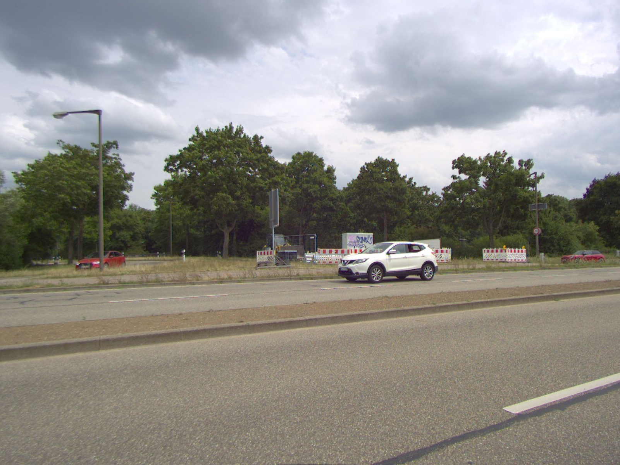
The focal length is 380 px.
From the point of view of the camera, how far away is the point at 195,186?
38.2 meters

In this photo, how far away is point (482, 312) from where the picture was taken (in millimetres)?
7472

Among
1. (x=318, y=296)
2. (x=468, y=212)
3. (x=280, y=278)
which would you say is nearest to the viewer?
(x=318, y=296)

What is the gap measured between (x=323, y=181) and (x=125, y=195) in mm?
26406

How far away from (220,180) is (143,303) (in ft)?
101

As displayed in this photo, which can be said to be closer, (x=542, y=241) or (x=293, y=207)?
(x=542, y=241)

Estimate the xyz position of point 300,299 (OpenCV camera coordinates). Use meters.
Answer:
(-0.22, 1.52, 9.00)

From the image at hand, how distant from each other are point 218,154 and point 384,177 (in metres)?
20.3

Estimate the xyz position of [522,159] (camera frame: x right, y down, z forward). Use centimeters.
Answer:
(2258, -743, 4039)

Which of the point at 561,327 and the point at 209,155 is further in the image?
the point at 209,155

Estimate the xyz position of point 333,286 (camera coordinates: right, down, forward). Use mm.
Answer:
(736, 1624, 11961)

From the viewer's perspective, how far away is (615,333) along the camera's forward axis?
19.7ft

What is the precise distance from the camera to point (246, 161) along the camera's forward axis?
40.3 m

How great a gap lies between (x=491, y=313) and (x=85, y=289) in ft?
37.0

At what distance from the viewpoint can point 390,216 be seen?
57296mm

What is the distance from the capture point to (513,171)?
130ft

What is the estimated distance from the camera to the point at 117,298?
9234mm

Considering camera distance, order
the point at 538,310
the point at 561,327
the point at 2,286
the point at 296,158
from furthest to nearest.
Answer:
1. the point at 296,158
2. the point at 2,286
3. the point at 538,310
4. the point at 561,327

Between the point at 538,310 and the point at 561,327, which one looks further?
the point at 538,310

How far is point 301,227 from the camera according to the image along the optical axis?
52089 mm

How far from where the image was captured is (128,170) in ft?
102

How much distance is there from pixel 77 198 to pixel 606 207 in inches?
2633

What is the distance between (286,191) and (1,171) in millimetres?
24080
